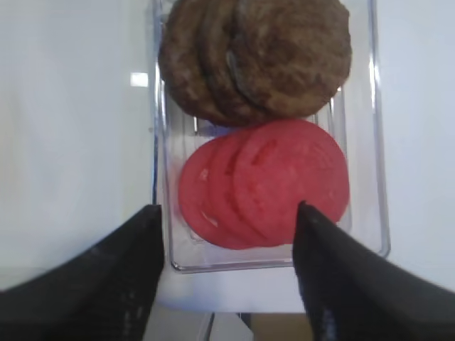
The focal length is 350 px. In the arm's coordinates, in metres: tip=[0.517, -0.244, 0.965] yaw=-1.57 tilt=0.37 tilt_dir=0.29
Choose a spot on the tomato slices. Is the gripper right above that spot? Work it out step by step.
Tomato slices: at (266, 182)
Spot straight below the gripper: (245, 206)
Error right in the image ≈ 0.013 m
Error up in the image ≈ 0.017 m
Image right, in the arm's axes = (cos(yaw), sin(yaw)) = (cos(-1.57), sin(-1.57)) = (0.001, -1.000)
Image up, in the arm's axes = (-sin(yaw), cos(yaw)) = (1.000, 0.001)
Move = error right × image right + error up × image up = 0.013 × (0.001, -1.000) + 0.017 × (1.000, 0.001) = (0.017, -0.013) m
Target = tip + move = (0.517, -0.244) + (0.017, -0.013) = (0.534, -0.257) m
Length of the move = √(0.017² + (-0.013)²) = 0.021 m
Lined up (within 0.02 m)? 0.021 ≥ 0.02, so no
